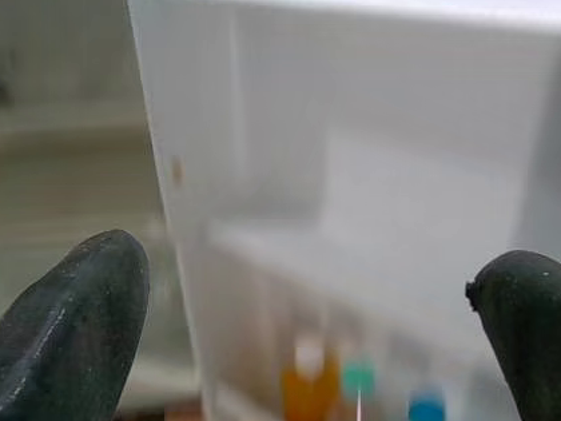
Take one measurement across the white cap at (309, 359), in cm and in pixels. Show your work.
True size ≈ 4.5 cm
Endpoints: (309, 332), (309, 378)
Apparent size = 378 − 332 = 46 px
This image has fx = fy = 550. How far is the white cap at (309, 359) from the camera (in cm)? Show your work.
Distance from the camera = focal length × true size / apparent size = 550 × 4.5 / 46 = 53.8 cm
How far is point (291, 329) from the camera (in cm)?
55.5
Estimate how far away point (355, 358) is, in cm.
50.9
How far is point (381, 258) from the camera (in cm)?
42.3
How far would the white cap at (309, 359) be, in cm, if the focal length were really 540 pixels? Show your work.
Distance from the camera = focal length × true size / apparent size = 540 × 4.5 / 46 = 52.8 cm
